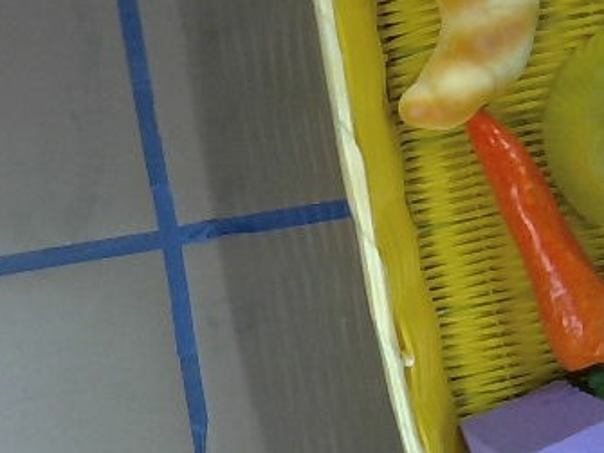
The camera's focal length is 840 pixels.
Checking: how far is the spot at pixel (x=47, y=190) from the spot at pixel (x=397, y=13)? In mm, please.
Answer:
193 mm
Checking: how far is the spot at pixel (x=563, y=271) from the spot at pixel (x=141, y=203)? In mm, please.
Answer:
209 mm
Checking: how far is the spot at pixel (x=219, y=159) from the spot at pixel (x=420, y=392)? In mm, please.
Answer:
152 mm
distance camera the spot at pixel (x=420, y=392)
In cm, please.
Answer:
39.0 cm
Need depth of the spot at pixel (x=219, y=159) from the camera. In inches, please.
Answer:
16.7 in
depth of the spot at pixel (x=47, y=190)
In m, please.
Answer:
0.418 m
